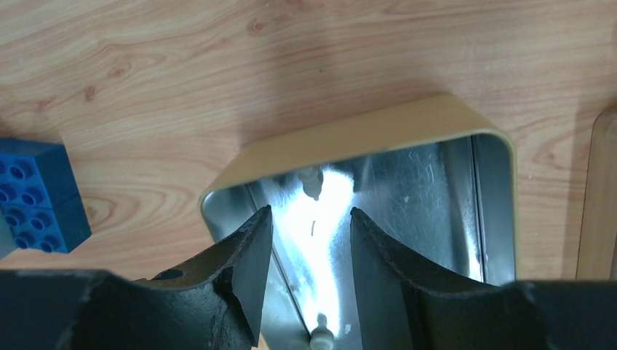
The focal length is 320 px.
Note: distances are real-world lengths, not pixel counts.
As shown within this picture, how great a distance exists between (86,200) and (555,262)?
27.6 cm

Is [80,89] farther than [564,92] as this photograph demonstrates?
Yes

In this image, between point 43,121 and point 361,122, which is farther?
point 43,121

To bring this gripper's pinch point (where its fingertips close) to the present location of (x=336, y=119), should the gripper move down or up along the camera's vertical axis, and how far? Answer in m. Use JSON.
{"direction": "up", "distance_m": 0.046}

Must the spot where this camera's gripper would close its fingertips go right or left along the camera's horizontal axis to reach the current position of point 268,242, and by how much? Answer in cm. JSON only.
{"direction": "left", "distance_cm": 1.8}

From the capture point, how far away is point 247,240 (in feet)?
0.33

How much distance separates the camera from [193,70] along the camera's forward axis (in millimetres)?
150

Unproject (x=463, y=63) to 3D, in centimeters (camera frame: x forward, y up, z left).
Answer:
(13.4, 4.9, -6.4)

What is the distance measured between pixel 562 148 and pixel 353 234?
106 mm

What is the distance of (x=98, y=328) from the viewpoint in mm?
32

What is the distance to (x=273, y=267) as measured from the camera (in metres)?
0.20

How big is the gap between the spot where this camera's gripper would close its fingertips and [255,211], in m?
0.04

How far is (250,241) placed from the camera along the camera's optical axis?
0.332ft

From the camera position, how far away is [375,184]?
0.534ft

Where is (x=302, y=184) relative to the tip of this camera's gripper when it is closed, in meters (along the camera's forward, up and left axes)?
(0.017, 0.014, 0.005)

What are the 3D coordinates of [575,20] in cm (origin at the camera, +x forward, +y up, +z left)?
(12.2, 6.2, -10.2)

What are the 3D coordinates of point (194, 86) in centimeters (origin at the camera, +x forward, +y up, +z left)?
(15.3, 4.5, 5.8)

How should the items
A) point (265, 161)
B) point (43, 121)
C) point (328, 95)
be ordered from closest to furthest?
point (265, 161)
point (328, 95)
point (43, 121)

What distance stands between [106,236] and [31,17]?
0.419 feet

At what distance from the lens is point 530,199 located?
15.6 centimetres

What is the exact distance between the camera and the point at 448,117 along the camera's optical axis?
11.2 cm

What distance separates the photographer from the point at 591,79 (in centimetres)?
13.0

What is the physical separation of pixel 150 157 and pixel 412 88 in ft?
0.47

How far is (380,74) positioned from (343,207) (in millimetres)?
70

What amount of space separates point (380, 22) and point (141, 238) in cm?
18.7

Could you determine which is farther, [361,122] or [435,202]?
[435,202]

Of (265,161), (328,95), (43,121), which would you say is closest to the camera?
(265,161)
